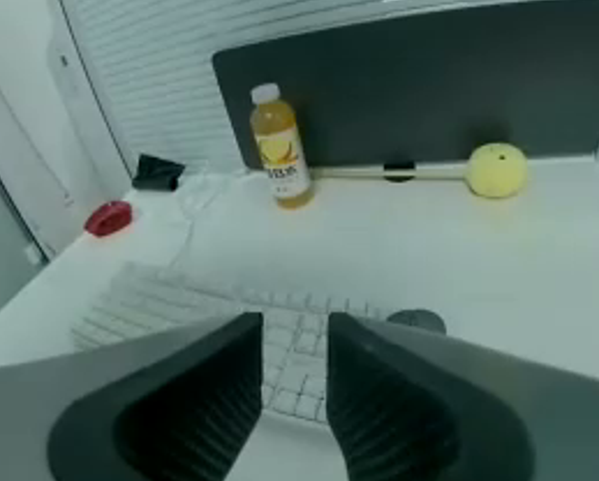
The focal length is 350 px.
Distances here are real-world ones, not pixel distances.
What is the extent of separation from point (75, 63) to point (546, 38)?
903 mm

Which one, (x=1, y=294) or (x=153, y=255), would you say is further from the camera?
(x=1, y=294)

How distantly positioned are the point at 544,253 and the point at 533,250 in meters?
0.014

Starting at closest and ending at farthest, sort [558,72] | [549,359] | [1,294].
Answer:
[549,359]
[558,72]
[1,294]

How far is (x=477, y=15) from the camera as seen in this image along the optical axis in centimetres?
36.1

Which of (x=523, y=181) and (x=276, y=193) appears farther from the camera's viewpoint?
(x=276, y=193)

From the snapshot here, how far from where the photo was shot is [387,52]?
1.419 feet

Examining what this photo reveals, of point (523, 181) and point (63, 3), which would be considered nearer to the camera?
point (523, 181)

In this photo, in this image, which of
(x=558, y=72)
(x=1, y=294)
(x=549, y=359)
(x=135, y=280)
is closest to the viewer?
(x=549, y=359)

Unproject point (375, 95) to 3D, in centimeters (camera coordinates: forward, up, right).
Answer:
(48.6, 21.3, 11.7)

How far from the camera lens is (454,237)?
0.419 m

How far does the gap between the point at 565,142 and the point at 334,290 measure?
16.11 inches

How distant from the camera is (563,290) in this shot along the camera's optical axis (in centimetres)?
33.1

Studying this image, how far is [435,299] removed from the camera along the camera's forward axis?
367 mm

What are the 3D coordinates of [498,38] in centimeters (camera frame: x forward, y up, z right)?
(37.3, 25.5, 27.0)

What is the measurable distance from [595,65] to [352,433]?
0.536 meters

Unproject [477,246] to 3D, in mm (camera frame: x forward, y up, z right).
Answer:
(398, -14, 211)

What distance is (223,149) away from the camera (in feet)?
2.197

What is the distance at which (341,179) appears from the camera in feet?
1.896

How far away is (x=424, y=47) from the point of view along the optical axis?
1.356 feet

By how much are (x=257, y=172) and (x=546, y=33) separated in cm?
53.6

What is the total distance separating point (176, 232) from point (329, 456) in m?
0.412

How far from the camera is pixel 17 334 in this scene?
0.477 metres
